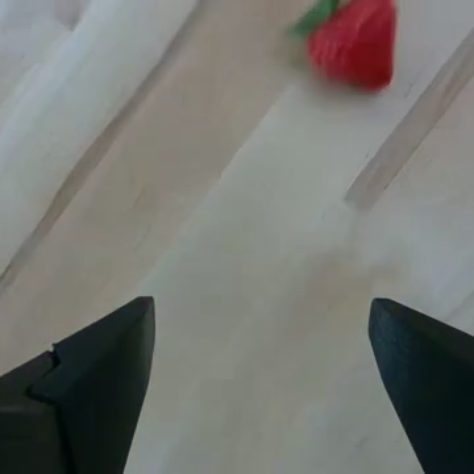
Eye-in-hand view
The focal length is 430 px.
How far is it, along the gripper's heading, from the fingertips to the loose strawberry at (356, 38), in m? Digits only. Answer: 0.063
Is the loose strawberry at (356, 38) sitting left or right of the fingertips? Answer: right
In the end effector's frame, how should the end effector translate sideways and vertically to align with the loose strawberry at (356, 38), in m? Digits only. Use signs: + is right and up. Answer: 0.034, 0.071
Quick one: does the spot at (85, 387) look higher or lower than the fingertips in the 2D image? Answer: lower
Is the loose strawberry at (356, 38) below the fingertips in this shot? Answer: no
